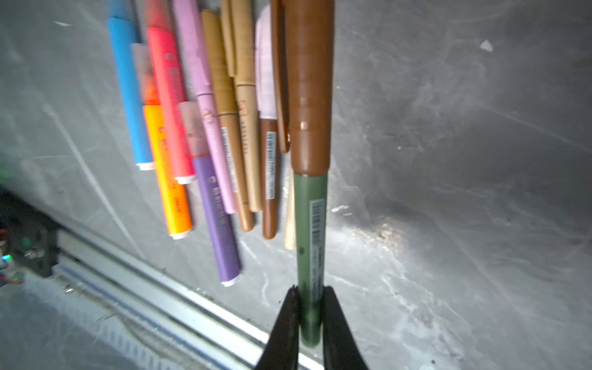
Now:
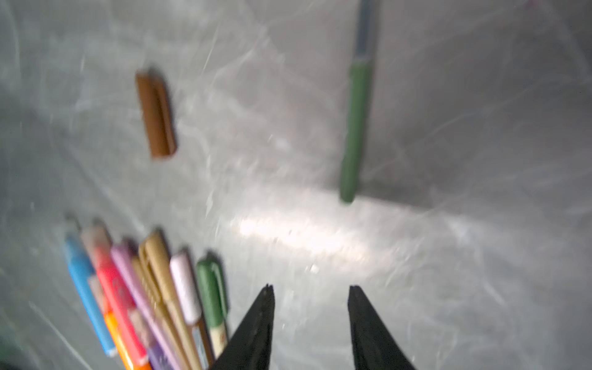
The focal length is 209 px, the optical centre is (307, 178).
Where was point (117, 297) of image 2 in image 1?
[170, 78]
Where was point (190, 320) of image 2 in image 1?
[266, 118]
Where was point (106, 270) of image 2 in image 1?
[160, 35]
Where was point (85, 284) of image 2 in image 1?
[128, 55]
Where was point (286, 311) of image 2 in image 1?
[416, 123]
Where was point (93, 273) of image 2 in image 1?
[139, 47]
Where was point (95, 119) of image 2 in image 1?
out of view
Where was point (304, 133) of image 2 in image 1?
out of view
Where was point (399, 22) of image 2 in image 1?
out of view
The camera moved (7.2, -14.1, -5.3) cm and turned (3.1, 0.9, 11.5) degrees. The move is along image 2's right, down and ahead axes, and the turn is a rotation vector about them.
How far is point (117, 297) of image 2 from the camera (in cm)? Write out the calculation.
Same point in image 1: (170, 78)
Lens distortion: small, but non-square pixels can throw off triangulation
Estimated depth ≈ 19.6 cm
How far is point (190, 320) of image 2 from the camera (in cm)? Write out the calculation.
Same point in image 1: (266, 118)
Lens distortion: small, but non-square pixels can throw off triangulation
Estimated depth ≈ 18.4 cm
